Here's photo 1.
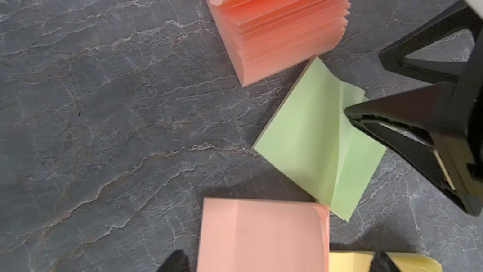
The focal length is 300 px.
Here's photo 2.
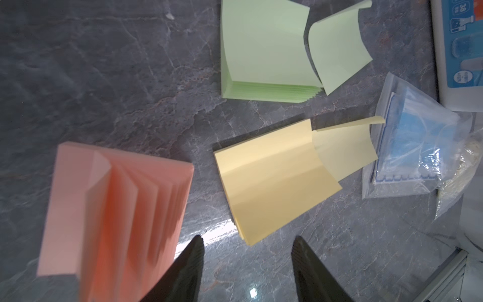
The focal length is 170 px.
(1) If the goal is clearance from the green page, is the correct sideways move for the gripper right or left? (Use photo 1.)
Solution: left
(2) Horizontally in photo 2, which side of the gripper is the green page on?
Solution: right
